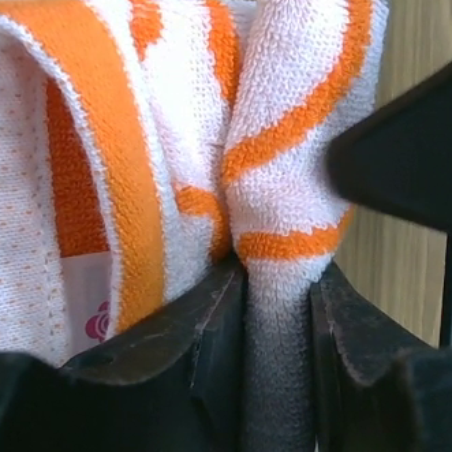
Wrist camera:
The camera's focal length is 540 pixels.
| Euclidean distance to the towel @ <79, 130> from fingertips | 77 millimetres. |
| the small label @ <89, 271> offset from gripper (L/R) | 35 millimetres to the left. |
